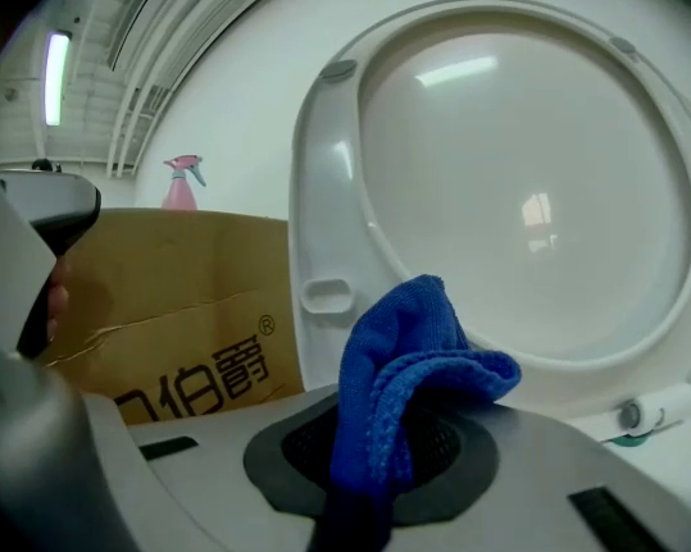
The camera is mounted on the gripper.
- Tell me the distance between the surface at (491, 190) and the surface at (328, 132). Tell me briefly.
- My estimate is 13.3 cm.
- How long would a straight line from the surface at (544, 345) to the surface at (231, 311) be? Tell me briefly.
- About 35.5 cm apart.
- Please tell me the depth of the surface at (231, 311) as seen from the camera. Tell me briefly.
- 27.7 cm or so.
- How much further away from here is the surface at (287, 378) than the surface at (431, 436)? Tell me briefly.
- Just about 27.1 cm.
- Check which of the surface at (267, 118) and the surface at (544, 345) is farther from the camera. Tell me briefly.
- The surface at (267, 118), by depth.
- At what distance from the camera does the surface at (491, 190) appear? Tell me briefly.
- It's about 9.3 cm away.
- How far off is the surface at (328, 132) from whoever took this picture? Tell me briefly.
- It's about 14.3 cm away.
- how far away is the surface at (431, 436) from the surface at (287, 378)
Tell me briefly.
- Roughly 33.0 cm in a straight line.
